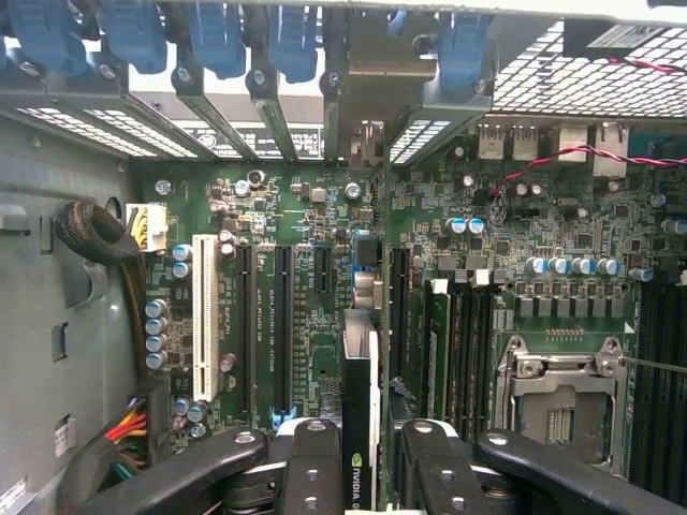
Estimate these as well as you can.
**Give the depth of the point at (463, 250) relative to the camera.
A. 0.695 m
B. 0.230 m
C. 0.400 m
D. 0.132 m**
B.

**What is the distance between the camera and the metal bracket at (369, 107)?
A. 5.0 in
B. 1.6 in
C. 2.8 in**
A.

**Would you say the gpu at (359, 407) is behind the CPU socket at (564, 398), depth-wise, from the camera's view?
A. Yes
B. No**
B.

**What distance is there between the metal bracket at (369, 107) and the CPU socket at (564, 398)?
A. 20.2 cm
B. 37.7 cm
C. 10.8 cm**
A.

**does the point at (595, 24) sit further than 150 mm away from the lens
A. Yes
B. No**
B.

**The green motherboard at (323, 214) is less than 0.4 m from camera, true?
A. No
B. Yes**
B.

